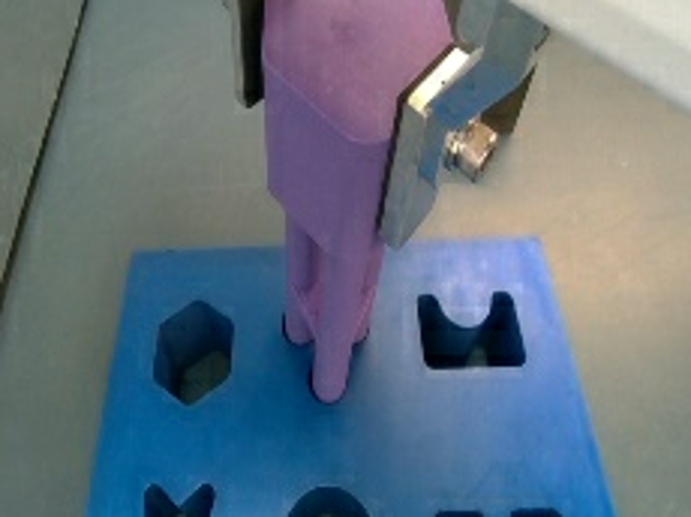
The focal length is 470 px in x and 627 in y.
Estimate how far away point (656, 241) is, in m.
0.313
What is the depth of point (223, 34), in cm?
42.0
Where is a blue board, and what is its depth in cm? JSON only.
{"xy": [497, 464], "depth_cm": 20.9}
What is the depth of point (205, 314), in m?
0.256
